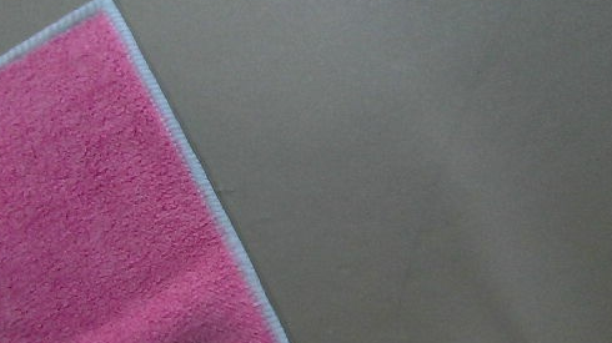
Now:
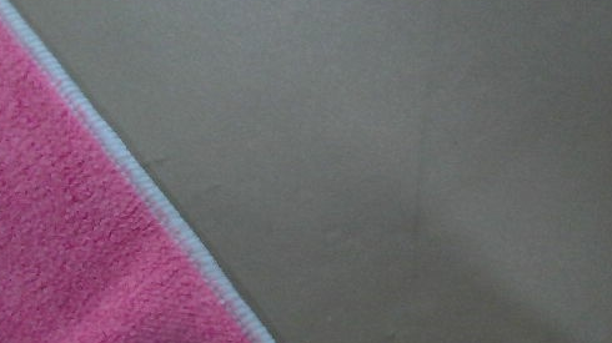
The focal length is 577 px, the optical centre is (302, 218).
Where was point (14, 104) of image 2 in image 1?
[131, 129]
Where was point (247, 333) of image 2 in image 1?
[269, 330]
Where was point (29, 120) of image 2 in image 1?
[140, 143]
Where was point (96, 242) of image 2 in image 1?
[174, 242]
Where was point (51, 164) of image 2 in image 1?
[151, 178]
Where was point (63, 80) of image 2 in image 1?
[169, 118]
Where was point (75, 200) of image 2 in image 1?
[164, 209]
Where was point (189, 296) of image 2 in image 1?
[233, 295]
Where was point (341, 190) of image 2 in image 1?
[357, 240]
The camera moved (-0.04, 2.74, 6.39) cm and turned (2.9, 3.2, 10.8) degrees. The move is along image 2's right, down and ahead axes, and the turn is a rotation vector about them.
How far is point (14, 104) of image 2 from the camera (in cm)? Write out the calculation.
In image 1: (131, 129)
Lens distortion: small
Corrected for the turn = (131, 129) rotated by (-2.9, -3.2, -10.8) degrees = (85, 194)
Disparity in y = 194 − 104 = 90 px
Pixels from centre = 194 − 218 = -24 px
Depth = (focal length × move down − pixels from centre × move ahead) / disparity = (577 × 2.74 − (-24) × 6.39) / 90 = (1580.98 − (-153.36)) / 90 = 1734.34 / 90 = 19.3 cm
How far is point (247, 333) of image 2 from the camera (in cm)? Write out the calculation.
In image 1: (269, 330)
Lens distortion: small
Corrected for the turn = (269, 330) rotated by (-2.9, -3.2, -10.8) degrees = (261, 368)
Disparity in y = 368 − 333 = 35 px
Pixels from centre = 368 − 218 = 150 px
Depth = (focal length × move down − pixels from centre × move ahead) / disparity = (577 × 2.74 − 150 × 6.39) / 35 = (1580.98 − 958.5) / 35 = 622.48 / 35 = 17.8 cm
